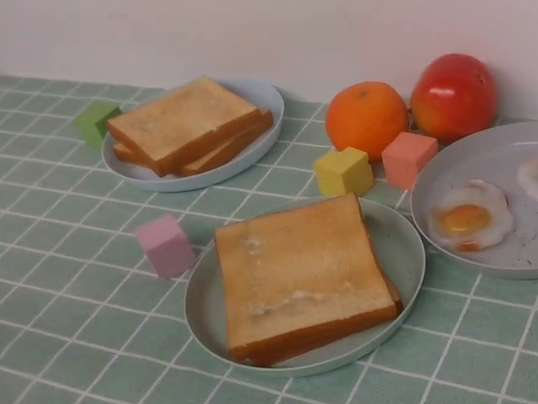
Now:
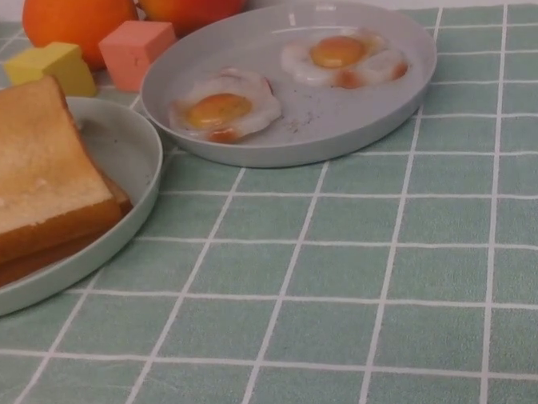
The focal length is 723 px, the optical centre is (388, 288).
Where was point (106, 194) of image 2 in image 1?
[389, 300]
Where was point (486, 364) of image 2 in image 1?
out of view
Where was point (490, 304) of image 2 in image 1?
out of view
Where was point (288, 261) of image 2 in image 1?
[509, 365]
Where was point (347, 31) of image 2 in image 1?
out of view
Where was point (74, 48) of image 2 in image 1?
[364, 155]
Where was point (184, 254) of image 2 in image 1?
[434, 344]
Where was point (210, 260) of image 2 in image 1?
[452, 353]
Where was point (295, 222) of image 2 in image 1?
[516, 331]
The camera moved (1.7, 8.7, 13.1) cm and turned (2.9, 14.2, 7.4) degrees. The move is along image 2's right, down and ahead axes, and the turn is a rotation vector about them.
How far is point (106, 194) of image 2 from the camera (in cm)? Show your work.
Same point in image 1: (389, 300)
Lens distortion: small
Corrected for the turn = (389, 300) rotated by (-2.9, -14.2, -7.4) degrees = (210, 349)
Disparity in y = 349 - 194 = 155 px
Pixels from centre = 349 - 288 = 61 px
Depth = (focal length * move down - pixels from centre * move ahead) / disparity = (723 * 8.7 - 61 * 13.1) / 155 = (6290.1 - 799.1) / 155 = 5491 / 155 = 35.4 cm
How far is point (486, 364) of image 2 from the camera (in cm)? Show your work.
Same point in image 1: out of view, so can't triangulate
Depth by eye: about 29.5 cm
